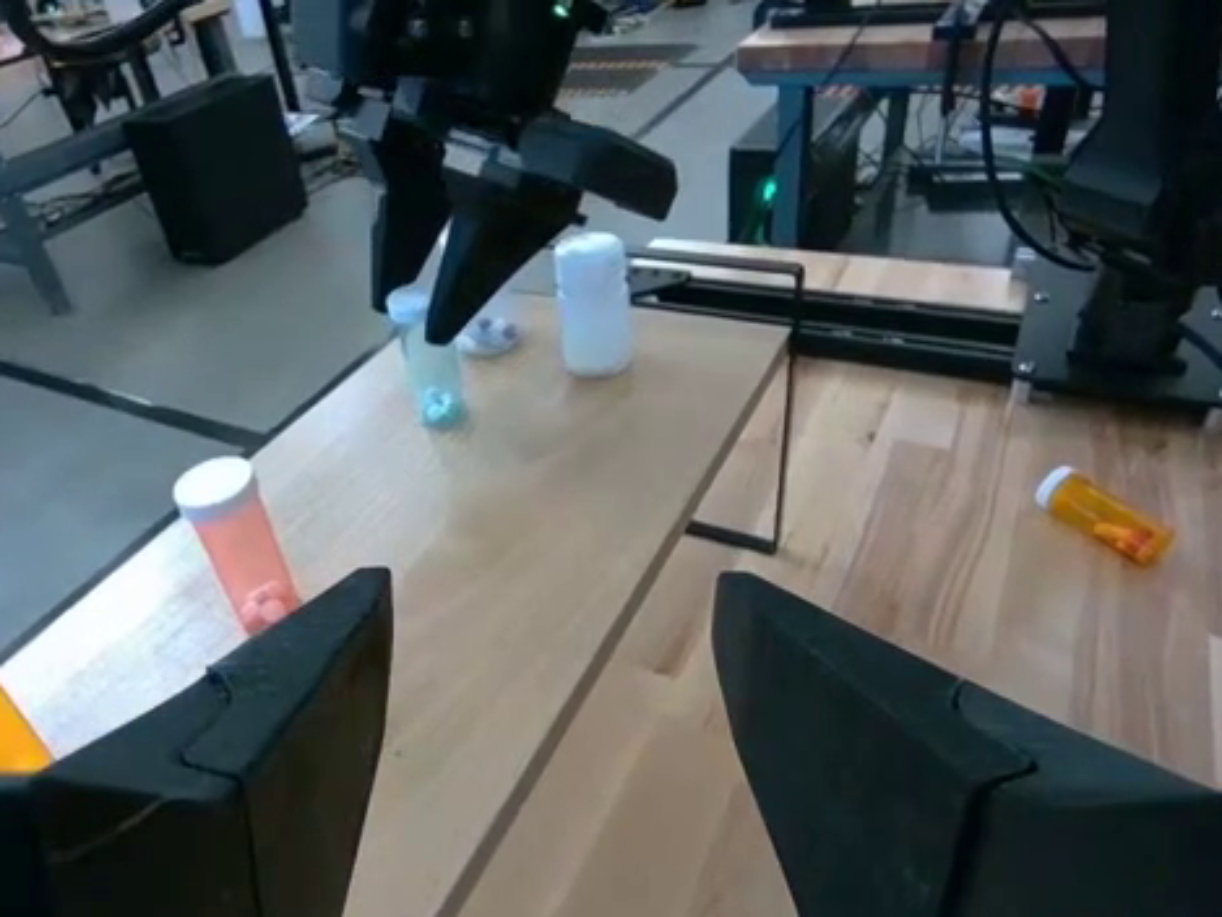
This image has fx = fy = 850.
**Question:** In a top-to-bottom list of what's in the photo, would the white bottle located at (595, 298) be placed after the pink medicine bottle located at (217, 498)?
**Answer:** no

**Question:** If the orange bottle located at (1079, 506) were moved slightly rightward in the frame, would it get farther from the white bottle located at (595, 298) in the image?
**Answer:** yes

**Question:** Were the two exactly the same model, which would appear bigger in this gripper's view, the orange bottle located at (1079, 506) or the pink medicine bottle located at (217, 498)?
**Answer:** the pink medicine bottle

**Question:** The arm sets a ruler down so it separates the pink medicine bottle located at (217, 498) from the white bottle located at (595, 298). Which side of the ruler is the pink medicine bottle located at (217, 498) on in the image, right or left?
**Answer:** left

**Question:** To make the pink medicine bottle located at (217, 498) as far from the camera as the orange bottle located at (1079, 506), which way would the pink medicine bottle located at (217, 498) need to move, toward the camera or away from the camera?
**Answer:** away from the camera

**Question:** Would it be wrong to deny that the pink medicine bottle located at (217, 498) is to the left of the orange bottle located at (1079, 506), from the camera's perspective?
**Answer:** yes

